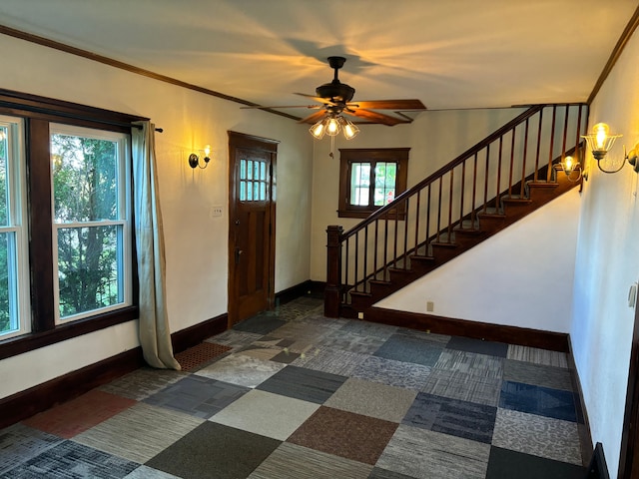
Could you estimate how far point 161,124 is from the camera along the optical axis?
413 centimetres

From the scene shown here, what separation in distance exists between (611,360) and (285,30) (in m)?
2.60

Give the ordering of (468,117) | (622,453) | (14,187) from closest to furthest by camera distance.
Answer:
1. (622,453)
2. (14,187)
3. (468,117)

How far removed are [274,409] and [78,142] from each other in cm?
247

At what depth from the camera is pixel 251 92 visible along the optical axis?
15.3ft

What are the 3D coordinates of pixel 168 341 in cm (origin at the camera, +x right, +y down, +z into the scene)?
(-131, 88, 404)

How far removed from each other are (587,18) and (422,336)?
11.5ft

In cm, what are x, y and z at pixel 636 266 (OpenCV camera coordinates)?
(144, 12, 212)

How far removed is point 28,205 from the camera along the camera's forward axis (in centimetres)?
314

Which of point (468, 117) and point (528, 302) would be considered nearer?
point (528, 302)

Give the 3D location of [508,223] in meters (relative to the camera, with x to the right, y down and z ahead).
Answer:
(2.00, -0.17, 4.93)

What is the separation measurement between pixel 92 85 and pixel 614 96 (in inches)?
145

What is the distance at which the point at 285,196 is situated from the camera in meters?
6.28

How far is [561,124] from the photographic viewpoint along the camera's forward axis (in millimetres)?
5465

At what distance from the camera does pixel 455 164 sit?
5.13m

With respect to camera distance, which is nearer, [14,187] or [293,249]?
[14,187]

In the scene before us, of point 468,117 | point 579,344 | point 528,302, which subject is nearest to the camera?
point 579,344

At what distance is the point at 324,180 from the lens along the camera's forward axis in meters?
6.96

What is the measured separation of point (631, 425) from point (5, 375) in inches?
139

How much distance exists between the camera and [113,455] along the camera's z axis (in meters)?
2.79

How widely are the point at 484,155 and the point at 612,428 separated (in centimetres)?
421

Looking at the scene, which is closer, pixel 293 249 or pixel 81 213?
pixel 81 213

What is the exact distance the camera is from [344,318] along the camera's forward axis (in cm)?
574
